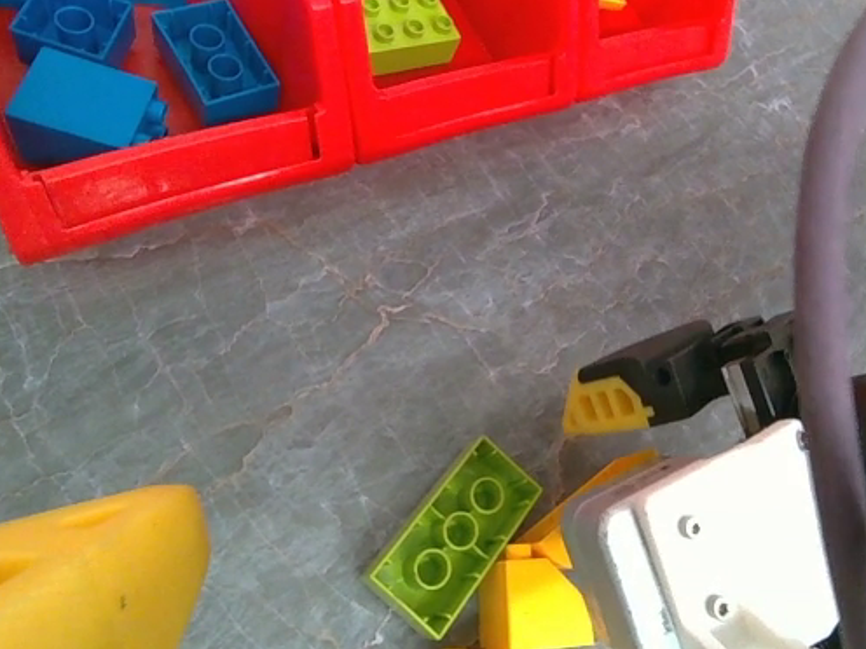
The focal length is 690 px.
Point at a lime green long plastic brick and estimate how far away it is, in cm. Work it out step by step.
Position in the image: (433, 567)
Endpoints: (420, 508), (490, 565)
Span in pixels = sqrt((490 - 420)^2 + (565 - 508)^2) = 90 px
Real span: about 3.2 cm
Depth = focal length * real span / span in pixels = 690 * 3.2 / 90 = 24.5 cm
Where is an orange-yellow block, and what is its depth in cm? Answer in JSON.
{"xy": [615, 4], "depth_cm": 39.8}
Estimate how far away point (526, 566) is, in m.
0.239
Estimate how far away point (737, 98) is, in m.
0.448
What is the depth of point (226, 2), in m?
0.287
